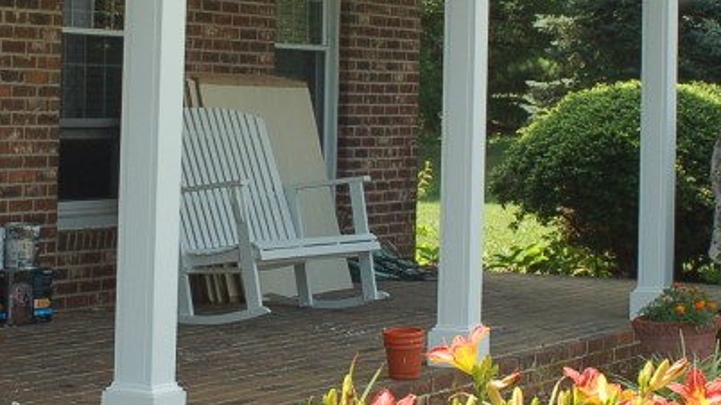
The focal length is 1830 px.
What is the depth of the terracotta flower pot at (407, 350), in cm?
662.3
